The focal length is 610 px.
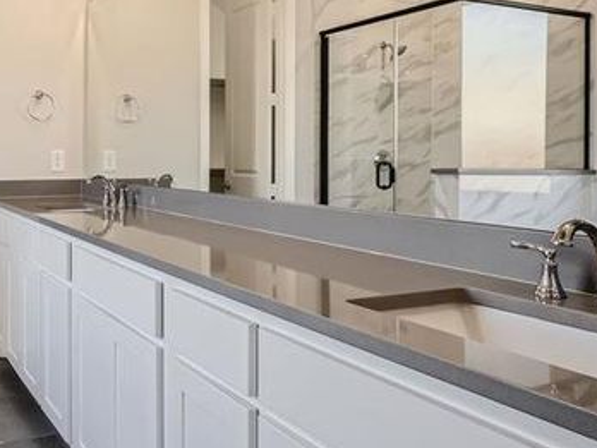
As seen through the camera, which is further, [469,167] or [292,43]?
[292,43]

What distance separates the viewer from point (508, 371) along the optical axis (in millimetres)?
874

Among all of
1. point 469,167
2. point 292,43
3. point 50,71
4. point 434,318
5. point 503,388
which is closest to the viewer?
point 503,388

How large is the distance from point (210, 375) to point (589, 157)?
2.77 ft

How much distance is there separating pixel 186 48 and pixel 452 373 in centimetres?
195

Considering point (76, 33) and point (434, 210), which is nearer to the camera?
point (434, 210)

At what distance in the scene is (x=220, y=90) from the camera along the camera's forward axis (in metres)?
2.29

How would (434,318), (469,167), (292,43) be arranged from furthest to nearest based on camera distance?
(292,43) → (469,167) → (434,318)

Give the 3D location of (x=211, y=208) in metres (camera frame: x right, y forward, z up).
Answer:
(-0.35, 2.41, 0.06)

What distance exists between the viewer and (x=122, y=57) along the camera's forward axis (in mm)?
2915

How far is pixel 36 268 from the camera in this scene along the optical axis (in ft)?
7.69

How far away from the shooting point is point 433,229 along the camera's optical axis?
5.41 feet

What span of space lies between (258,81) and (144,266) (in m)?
0.86

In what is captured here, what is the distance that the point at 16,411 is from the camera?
2.53 meters

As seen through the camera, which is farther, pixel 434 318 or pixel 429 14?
pixel 429 14

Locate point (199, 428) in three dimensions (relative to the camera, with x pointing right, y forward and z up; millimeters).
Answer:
(-225, 1373, -432)

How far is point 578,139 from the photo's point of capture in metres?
1.38

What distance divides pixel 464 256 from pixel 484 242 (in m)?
0.06

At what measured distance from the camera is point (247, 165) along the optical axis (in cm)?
221

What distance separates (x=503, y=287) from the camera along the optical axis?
1.41 metres

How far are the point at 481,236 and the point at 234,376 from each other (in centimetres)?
64

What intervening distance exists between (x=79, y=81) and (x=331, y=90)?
2017 millimetres

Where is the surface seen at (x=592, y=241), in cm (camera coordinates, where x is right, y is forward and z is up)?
(47, 128, -2)
